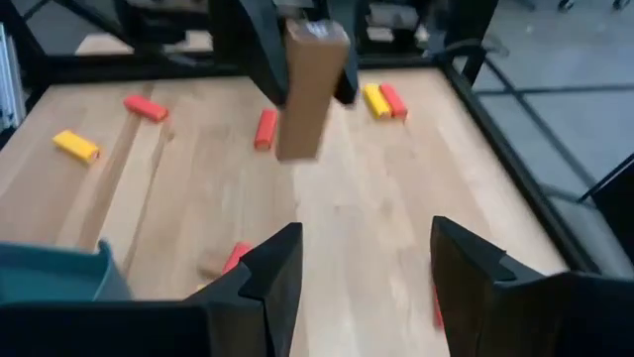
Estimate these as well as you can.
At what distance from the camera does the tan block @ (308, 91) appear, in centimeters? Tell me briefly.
Looks like 14.5 cm.
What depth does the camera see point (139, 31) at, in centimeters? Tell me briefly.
18.3 cm from the camera.
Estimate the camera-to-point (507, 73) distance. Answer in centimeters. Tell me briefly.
It's roughly 212.4 cm from the lens.
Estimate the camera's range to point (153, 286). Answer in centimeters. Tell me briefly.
About 33.6 cm.
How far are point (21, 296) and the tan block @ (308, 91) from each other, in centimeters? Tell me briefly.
The distance is about 37.6 cm.
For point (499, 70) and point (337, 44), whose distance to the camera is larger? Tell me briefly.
Point (499, 70) is further.
